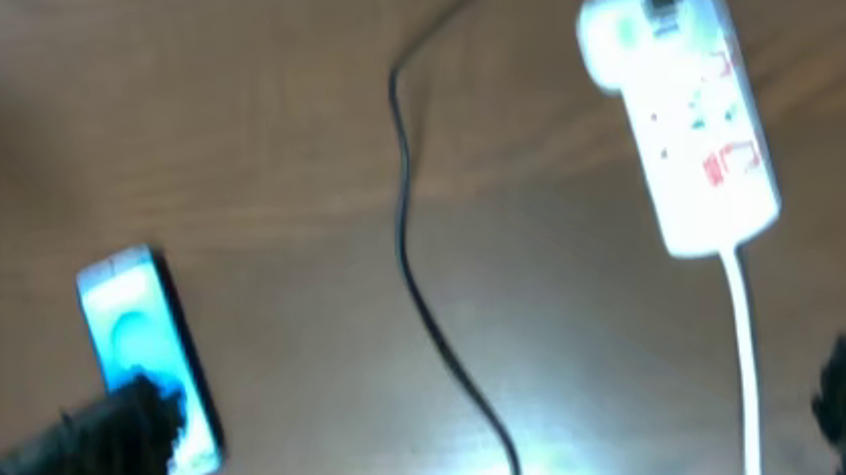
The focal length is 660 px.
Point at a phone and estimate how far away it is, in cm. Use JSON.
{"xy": [133, 312], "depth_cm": 47.6}
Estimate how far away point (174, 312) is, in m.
0.48
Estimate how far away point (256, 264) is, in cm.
46.3
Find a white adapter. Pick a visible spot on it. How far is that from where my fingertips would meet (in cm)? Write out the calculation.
Where the fingertips would meet: pixel (468, 407), depth ≈ 9.5 cm
White adapter: pixel (657, 31), depth ≈ 34.8 cm
Ahead = object depth - fingertip depth = 34.8 - 9.5 = 25.3 cm
Right of the fingertips ≈ 10.0 cm
Down from the fingertips ≈ -10.8 cm
Total distance = sqrt(ahead^2 + right^2 + down^2) = sqrt(25.3^2 + 10.0^2 + (-10.8)^2) = 29.3 cm
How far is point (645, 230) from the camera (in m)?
0.40
